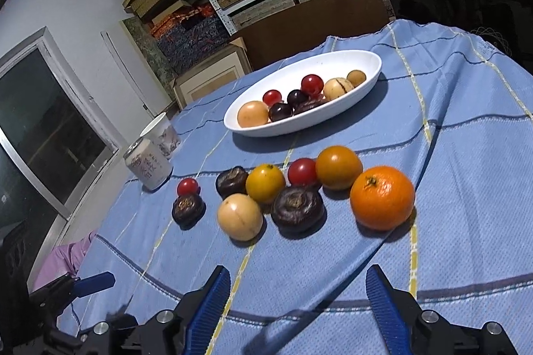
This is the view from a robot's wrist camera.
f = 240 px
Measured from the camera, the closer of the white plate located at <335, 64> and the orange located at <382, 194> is the orange.
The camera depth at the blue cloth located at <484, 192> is 14.0cm.
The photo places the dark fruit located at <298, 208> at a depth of 18.4cm.
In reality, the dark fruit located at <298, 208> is 4.3cm wide.
